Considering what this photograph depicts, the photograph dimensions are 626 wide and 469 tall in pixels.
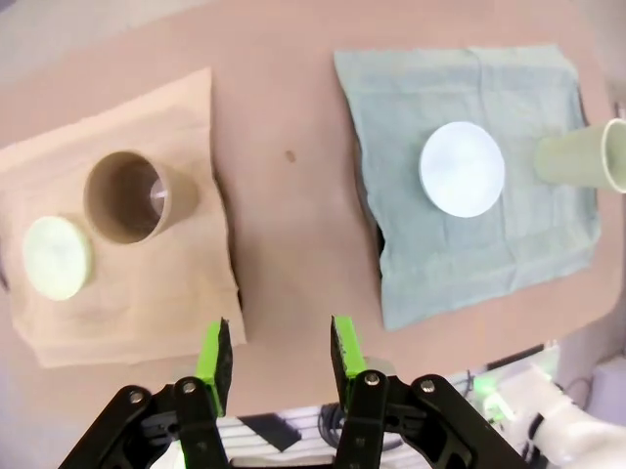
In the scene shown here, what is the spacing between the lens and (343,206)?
45.1 centimetres

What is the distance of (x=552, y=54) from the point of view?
1.392 feet

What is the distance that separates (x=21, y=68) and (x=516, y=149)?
2.613 feet

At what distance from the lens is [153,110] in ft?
1.352

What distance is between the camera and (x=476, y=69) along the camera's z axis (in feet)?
1.350

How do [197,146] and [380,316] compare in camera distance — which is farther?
[380,316]

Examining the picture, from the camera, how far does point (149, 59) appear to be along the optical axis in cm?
41.2

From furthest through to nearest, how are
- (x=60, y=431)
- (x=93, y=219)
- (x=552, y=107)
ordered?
(x=60, y=431) > (x=552, y=107) > (x=93, y=219)

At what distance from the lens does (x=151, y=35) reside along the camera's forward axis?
0.407 meters

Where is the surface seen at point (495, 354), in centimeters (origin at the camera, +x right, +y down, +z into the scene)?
(30.3, 18.0, 49.3)

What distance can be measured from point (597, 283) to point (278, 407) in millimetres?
595

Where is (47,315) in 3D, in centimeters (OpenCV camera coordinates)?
(-40.3, 11.4, 44.4)

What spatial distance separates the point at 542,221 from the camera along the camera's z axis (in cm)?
45.8

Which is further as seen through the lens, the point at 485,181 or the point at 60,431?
the point at 60,431

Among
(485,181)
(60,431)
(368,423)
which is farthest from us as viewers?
(60,431)

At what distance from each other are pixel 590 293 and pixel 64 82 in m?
0.941

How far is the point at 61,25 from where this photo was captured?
1.295ft

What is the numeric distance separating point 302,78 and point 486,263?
1.168 feet

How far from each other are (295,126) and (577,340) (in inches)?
78.47

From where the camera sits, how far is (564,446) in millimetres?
422

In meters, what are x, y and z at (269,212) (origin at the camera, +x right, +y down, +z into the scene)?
(-0.046, -0.037, 0.449)

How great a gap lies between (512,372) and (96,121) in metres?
0.896

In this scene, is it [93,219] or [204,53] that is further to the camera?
[204,53]
